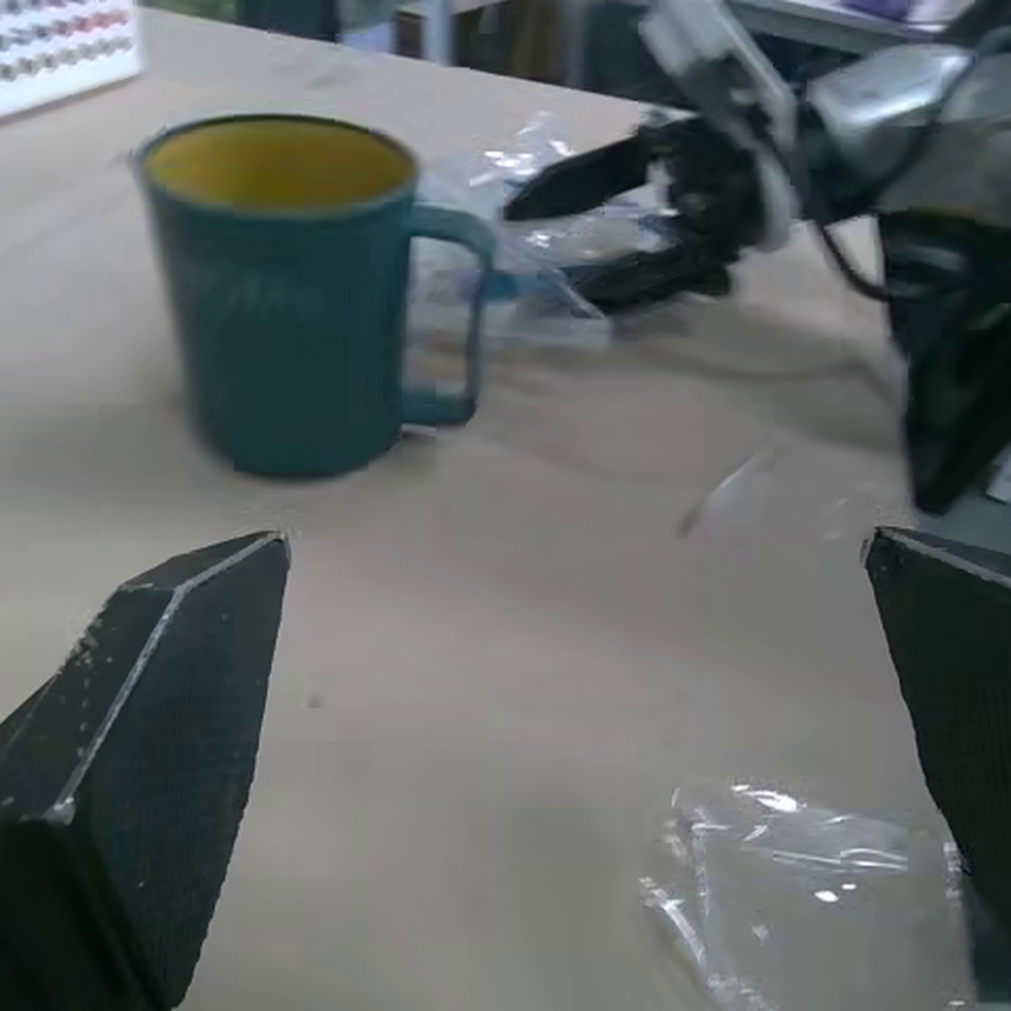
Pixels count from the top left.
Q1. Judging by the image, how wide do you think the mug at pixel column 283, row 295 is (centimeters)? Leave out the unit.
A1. 10.2

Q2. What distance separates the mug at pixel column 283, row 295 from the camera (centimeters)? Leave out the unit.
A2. 23.7

